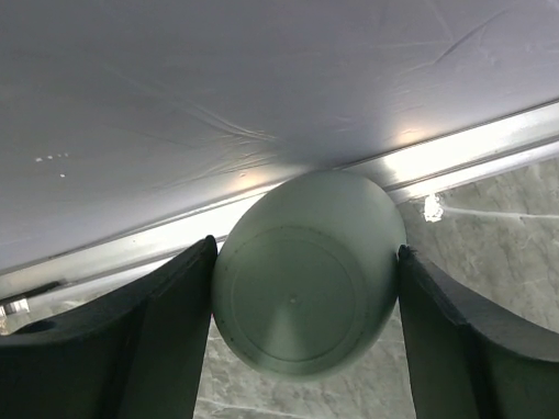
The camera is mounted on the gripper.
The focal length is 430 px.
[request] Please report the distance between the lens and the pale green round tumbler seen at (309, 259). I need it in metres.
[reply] 0.123 m
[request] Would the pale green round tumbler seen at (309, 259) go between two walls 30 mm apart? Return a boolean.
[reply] false
